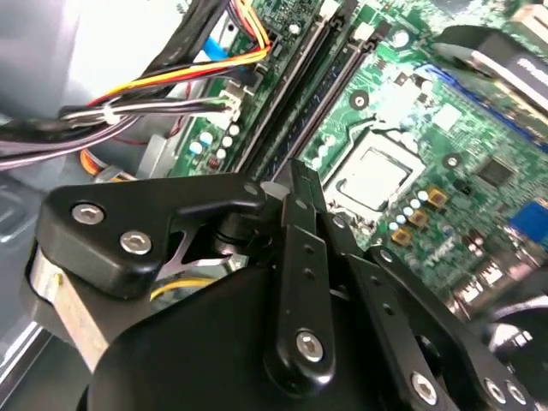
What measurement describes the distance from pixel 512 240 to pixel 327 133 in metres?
0.158

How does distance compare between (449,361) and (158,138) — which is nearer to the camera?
(449,361)

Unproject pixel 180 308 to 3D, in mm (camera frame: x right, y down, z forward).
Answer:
(-19, 22, 69)

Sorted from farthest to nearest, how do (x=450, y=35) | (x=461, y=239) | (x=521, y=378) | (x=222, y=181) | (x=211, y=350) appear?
(x=461, y=239) → (x=521, y=378) → (x=450, y=35) → (x=222, y=181) → (x=211, y=350)

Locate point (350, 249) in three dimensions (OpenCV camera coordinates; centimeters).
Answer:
(2.7, 1.6, 11.6)

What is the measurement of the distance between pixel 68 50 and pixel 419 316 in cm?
24.4

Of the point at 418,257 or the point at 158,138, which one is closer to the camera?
the point at 158,138

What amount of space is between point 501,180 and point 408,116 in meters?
0.080

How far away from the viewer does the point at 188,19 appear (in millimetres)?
135

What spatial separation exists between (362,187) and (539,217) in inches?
4.70

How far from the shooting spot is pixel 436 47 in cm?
16.2

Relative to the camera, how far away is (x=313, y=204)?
137 mm

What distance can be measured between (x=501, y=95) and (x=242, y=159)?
0.131 meters

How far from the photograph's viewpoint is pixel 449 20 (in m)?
0.180

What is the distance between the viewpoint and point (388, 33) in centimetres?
18.4

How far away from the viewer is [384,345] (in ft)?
0.241

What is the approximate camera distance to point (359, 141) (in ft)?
0.695

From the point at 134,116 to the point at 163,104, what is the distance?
0.019 m

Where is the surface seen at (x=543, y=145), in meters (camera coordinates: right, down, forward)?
(0.170, -0.036, 0.211)

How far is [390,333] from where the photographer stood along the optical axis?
7.7 cm

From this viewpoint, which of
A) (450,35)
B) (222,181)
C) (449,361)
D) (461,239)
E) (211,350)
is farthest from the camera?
(461,239)

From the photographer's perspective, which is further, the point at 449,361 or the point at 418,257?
the point at 418,257

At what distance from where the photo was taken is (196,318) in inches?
2.66
